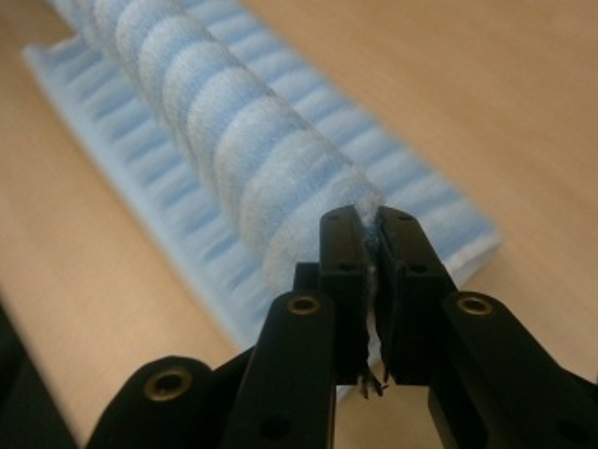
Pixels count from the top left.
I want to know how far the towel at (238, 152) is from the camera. 14.8 centimetres
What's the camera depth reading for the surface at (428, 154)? 21.4 centimetres
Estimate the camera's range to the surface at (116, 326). 18.6 centimetres
